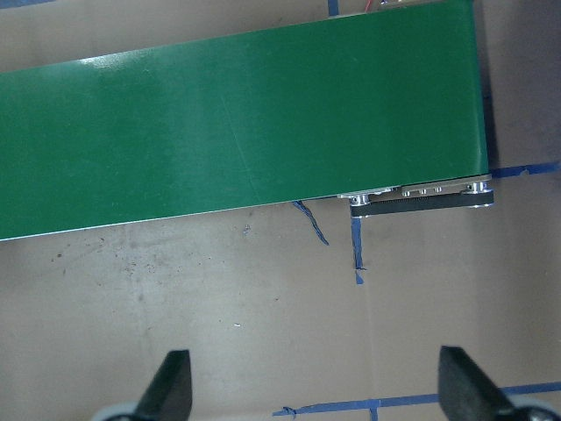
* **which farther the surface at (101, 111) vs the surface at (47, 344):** surface at (47, 344)
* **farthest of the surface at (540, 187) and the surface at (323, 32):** surface at (540, 187)
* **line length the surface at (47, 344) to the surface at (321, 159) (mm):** 379
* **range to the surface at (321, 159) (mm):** 358
